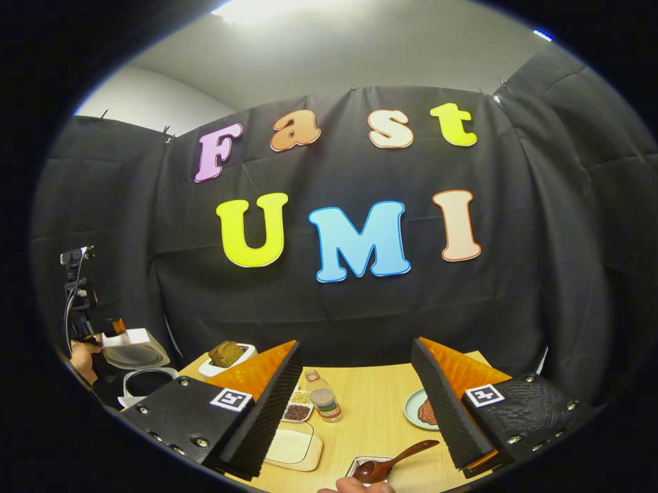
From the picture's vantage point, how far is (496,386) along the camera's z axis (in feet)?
0.180

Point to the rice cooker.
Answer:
(144,380)

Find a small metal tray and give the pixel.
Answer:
[382,459]

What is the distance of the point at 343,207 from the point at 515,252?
751mm

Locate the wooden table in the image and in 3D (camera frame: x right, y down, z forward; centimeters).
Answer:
(367,411), at (8.7, 51.4, 43.9)

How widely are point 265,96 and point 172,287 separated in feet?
7.544

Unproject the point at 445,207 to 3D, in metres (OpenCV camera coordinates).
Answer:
(0.449, -0.178, 0.759)

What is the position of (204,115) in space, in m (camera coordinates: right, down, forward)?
(-1.455, -1.654, 1.747)

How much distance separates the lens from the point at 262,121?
0.950 meters

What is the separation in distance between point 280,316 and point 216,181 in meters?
0.769

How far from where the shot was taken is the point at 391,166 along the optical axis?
0.817 m

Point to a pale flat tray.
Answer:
(291, 445)

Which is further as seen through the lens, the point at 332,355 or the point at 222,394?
the point at 332,355

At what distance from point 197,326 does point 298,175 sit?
3.087 feet

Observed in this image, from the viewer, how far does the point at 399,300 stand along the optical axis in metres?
0.777

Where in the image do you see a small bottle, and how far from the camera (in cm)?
(324, 400), 39.8 cm

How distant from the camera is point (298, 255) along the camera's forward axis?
872mm

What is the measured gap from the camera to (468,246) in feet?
2.388

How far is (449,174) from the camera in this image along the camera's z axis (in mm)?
762

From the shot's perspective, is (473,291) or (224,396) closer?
(224,396)

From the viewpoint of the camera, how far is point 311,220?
86.7cm

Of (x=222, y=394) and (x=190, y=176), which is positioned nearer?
(x=222, y=394)
